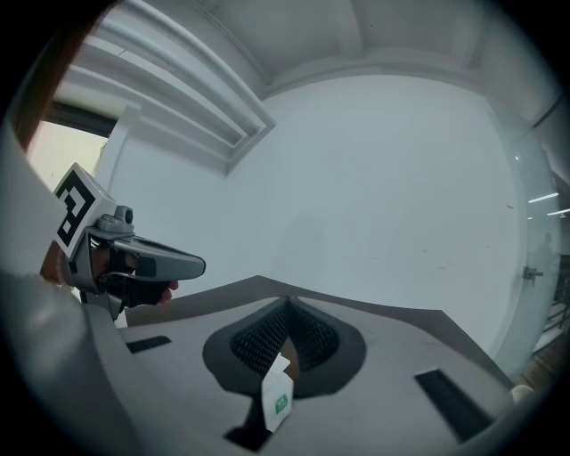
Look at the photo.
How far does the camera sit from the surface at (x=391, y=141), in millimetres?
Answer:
around 659 millimetres
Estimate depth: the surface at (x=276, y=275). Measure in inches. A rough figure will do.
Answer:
around 37 inches
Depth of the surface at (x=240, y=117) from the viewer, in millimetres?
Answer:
around 992 millimetres
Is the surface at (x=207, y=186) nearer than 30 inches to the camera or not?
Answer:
no
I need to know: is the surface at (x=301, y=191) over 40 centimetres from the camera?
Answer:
yes
